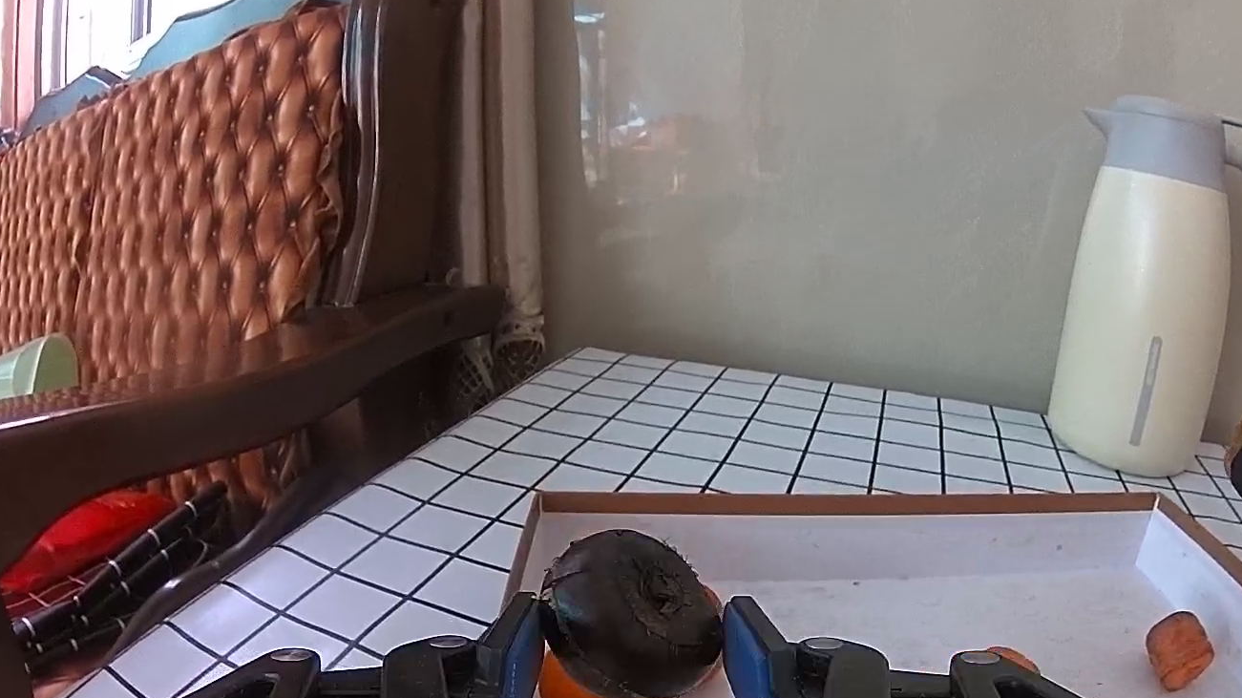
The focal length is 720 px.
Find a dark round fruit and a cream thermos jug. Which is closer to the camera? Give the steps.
Dark round fruit: pixel (627, 618), depth: about 13.9 cm
Cream thermos jug: pixel (1142, 338), depth: about 40.0 cm
Depths: 13.9 < 40.0
Closer: dark round fruit
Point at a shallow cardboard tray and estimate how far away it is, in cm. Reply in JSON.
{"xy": [1067, 580], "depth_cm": 31.7}
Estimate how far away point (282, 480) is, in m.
0.558
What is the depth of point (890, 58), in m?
0.524
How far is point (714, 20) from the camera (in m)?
0.566
